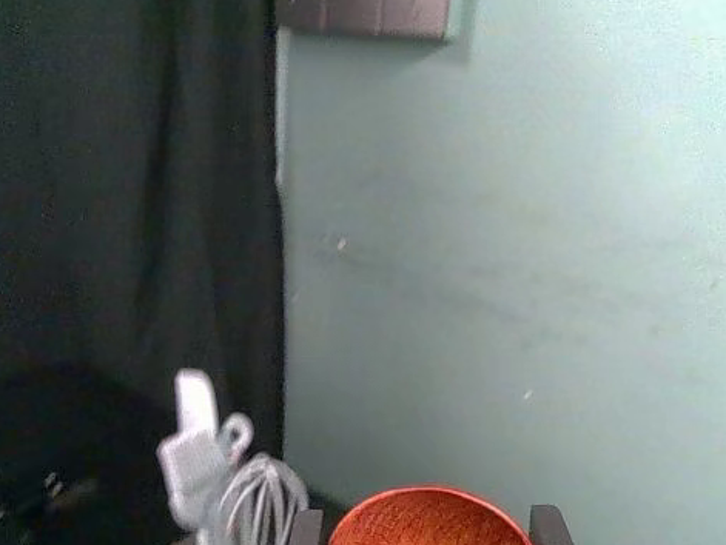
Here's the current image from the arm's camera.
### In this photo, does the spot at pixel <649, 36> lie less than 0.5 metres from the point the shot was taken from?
No.

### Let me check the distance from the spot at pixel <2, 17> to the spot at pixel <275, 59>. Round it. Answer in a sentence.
Taking depth into account, the spot at pixel <2, 17> and the spot at pixel <275, 59> are 0.33 metres apart.

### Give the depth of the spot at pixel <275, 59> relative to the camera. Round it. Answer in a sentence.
The estimated depth of the spot at pixel <275, 59> from the camera is 0.89 metres.

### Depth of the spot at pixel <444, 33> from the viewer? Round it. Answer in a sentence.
The estimated depth of the spot at pixel <444, 33> from the camera is 0.72 metres.

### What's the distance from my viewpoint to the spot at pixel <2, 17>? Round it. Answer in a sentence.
The camera depth at the spot at pixel <2, 17> is 0.70 metres.

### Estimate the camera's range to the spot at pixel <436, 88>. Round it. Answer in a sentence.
The camera is separated from the spot at pixel <436, 88> by 0.78 metres.

